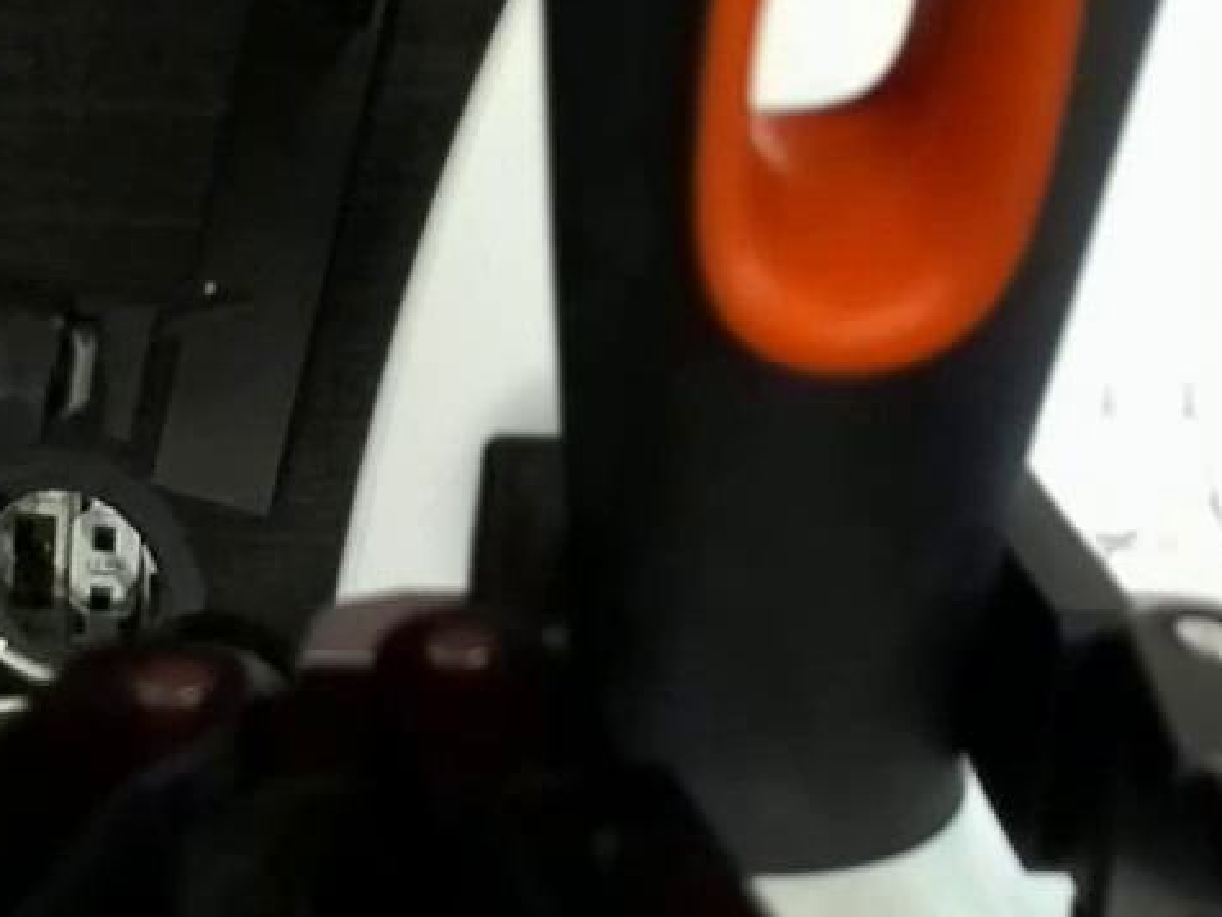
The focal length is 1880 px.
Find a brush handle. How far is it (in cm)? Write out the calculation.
Location: (789, 522)
Opposite edges: (550, 111), (1088, 248)
Size in pixels = √((1088 - 550)² + (248 - 111)²) = 555 px
True size ≈ 3.5 cm
Depth = focal length × true size / size in pixels = 1880 × 3.5 / 555 = 11.9 cm
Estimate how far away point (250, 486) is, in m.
1.077
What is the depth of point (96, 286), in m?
1.134
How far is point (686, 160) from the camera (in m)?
0.111
